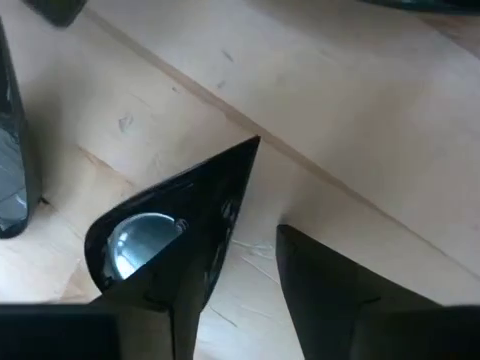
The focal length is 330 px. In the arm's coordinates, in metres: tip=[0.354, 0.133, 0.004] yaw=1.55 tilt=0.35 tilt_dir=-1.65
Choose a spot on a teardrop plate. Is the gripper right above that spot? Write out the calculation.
Teardrop plate: at (152, 238)
Going straight down, the gripper lands at: (242, 235)
Gap right in the image ≈ -0.027 m
Gap up in the image ≈ 0.000 m
Image right, in the arm's axes = (cos(yaw), sin(yaw)) = (cos(1.55), sin(1.55)) = (0.021, 1.000)
Image up, in the arm's axes = (-sin(yaw), cos(yaw)) = (-1.000, 0.021)
Move = gap right * image right + gap up * image up = -0.027 * (0.021, 1.000) + 0.000 * (-1.000, 0.021) = (-0.001, -0.027) m
Target = tip + move = (0.354, 0.133) + (-0.001, -0.027) = (0.353, 0.106) m
Length of the move = sqrt((-0.001)^2 + (-0.027)^2) = 0.027 m
Lined up (within 0.02 m)? 0.027 >= 0.02, so no
